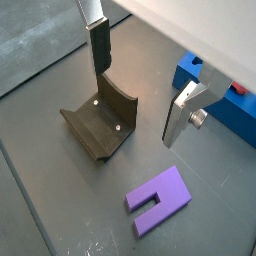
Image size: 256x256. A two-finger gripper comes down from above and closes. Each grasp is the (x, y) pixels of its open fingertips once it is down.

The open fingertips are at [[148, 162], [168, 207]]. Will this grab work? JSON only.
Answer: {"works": false, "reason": "finger_hits_object"}

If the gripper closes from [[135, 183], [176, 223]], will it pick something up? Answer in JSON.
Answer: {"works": true}

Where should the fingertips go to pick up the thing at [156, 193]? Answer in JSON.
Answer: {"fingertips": [[146, 176], [168, 228]]}

